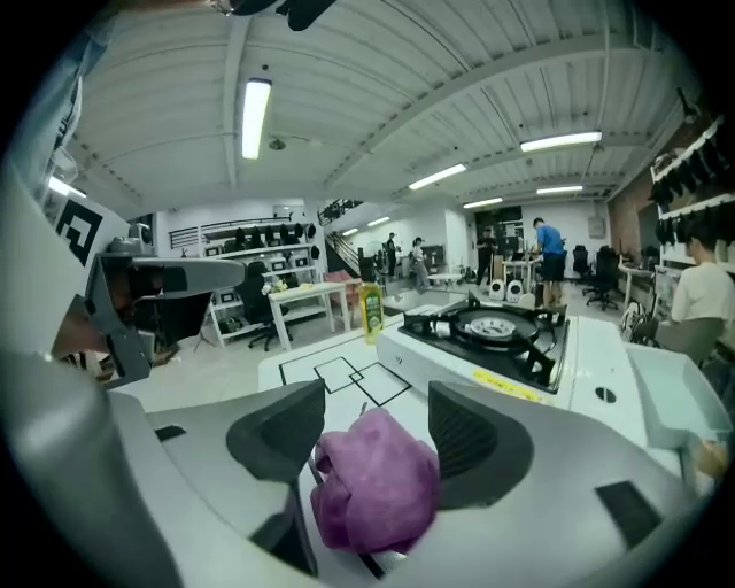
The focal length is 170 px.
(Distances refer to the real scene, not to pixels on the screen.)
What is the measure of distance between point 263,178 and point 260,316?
269.0cm

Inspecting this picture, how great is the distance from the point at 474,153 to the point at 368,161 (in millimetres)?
2029

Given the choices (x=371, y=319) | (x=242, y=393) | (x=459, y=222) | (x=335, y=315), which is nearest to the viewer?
(x=371, y=319)

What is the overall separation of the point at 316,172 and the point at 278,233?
58.04 inches

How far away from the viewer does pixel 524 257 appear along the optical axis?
2.951m

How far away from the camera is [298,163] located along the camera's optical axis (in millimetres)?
2489

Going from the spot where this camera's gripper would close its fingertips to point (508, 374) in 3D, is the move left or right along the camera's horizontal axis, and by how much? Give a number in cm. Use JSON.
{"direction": "right", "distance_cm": 14.0}

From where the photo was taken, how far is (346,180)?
3443mm

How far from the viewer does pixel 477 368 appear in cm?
15.8

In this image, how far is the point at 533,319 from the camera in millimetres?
218

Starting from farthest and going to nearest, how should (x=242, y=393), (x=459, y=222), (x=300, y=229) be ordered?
1. (x=459, y=222)
2. (x=300, y=229)
3. (x=242, y=393)

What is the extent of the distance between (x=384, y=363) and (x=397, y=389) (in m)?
0.054

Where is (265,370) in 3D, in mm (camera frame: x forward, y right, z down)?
(334, -238, 163)

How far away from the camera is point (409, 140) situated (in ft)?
7.131

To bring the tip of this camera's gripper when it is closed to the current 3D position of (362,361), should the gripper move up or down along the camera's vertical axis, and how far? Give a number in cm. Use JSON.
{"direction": "down", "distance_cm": 8.0}

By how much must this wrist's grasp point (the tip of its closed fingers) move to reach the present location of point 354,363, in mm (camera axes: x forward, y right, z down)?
(235, -30, 83)

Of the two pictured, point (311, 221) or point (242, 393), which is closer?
point (242, 393)

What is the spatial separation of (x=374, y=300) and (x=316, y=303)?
12.148ft

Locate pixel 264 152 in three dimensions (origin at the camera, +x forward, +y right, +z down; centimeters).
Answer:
(191.2, -163.4, -220.6)

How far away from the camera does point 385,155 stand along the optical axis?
8.511 ft

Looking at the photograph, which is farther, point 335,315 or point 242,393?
point 335,315

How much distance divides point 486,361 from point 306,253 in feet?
11.493

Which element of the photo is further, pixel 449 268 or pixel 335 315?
pixel 449 268

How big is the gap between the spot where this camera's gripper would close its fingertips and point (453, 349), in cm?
13.9

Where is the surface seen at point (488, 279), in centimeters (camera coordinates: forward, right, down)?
(408.9, 307.9, -47.4)

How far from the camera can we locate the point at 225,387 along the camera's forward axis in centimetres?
132.2

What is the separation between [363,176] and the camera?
3.330 m
